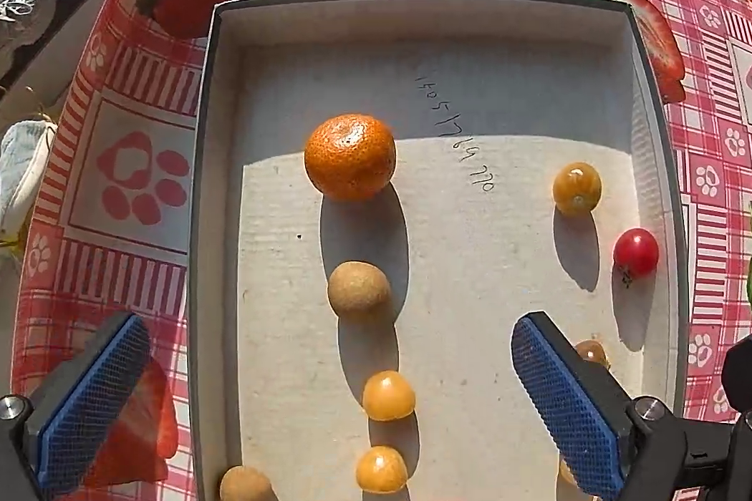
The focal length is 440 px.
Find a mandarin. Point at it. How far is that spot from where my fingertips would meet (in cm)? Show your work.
Where the fingertips would meet: at (329, 301), depth ~ 13.1 cm
Mandarin: at (351, 152), depth ~ 16.9 cm
Ahead = object depth - fingertip depth = 16.9 - 13.1 = 3.8 cm
Right of the fingertips ~ 0.8 cm
Down from the fingertips ~ -4.8 cm
Straight-line distance = sqrt(ahead**2 + right**2 + down**2) = sqrt(3.8**2 + 0.8**2 + (-4.8)**2) = 6.2 cm
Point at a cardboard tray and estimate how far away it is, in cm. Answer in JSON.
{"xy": [494, 86], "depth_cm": 20.0}
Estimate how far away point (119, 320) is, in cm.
9.6
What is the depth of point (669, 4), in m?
0.21
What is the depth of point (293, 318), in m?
0.19
